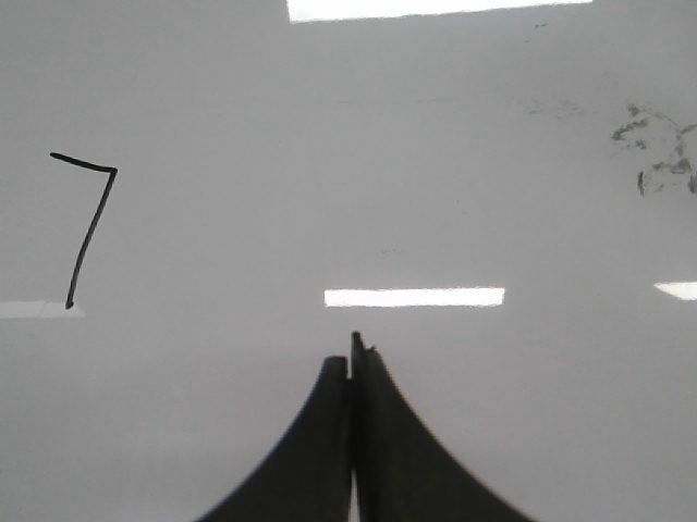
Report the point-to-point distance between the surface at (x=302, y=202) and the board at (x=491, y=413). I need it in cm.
17 centimeters.
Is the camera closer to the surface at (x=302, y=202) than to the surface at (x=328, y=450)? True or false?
False.
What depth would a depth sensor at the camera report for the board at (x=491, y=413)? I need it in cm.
31 centimeters.
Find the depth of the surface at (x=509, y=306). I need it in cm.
32 centimeters.
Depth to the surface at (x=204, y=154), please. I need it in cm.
33 centimeters.
